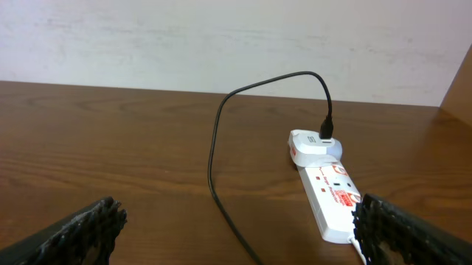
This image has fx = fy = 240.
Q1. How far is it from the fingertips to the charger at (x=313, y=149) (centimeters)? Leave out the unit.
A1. 26.4

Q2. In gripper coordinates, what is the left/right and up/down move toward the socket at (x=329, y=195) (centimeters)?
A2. right by 11.8, then down by 12.6

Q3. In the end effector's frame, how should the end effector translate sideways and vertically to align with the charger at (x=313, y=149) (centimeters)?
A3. right by 10.9, then down by 9.1

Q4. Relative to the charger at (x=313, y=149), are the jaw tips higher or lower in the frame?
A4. Lower.

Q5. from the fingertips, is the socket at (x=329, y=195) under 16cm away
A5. No.

